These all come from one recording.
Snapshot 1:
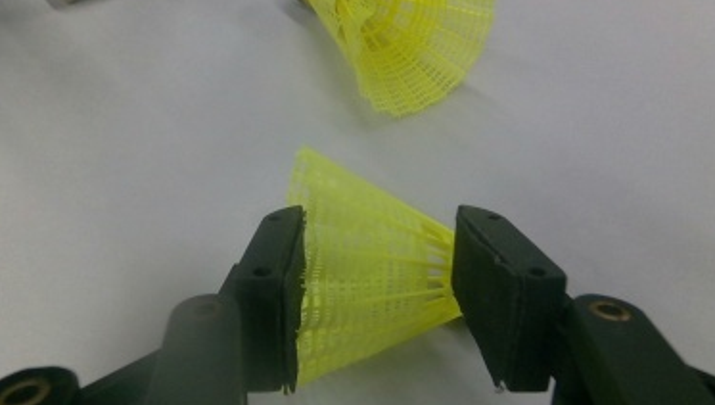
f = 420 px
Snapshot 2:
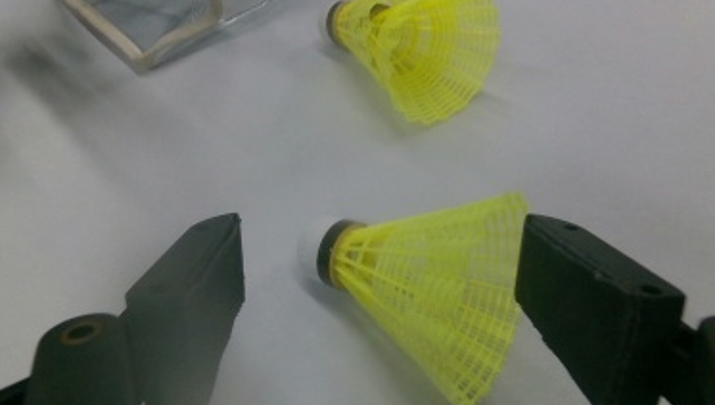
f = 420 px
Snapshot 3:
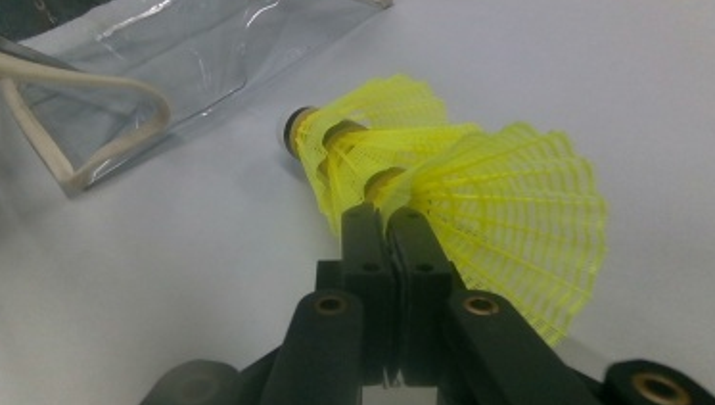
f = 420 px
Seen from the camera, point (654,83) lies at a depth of 21 cm.
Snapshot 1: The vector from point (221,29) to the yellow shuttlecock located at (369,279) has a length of 18 cm.
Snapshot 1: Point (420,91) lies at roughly 19 cm from the camera.
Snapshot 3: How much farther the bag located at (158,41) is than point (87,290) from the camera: 16 cm.
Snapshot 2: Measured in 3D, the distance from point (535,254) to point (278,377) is 10 cm.
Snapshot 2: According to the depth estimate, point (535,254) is 9 cm from the camera.
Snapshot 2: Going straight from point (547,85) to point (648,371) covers 19 cm.
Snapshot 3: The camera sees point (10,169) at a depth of 25 cm.
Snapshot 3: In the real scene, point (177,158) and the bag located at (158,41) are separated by 16 cm, point to point.
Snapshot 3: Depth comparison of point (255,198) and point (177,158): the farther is point (177,158).
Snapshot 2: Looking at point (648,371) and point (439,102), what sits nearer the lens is point (648,371).
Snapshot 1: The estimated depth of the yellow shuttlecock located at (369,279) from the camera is 9 cm.
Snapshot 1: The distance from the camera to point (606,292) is 14 cm.
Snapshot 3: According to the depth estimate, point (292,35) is 30 cm from the camera.
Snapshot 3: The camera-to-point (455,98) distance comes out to 22 cm.
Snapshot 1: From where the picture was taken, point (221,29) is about 21 cm away.
